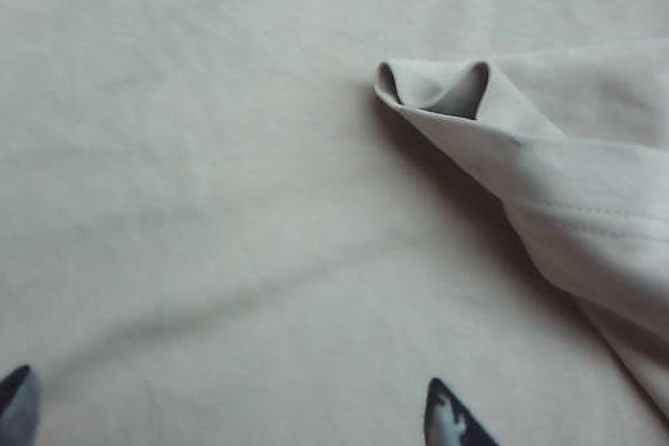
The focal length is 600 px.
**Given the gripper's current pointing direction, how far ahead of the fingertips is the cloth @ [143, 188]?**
About 0.113m

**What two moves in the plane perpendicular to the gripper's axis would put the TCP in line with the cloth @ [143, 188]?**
Left: 0.045m, down: 0.041m

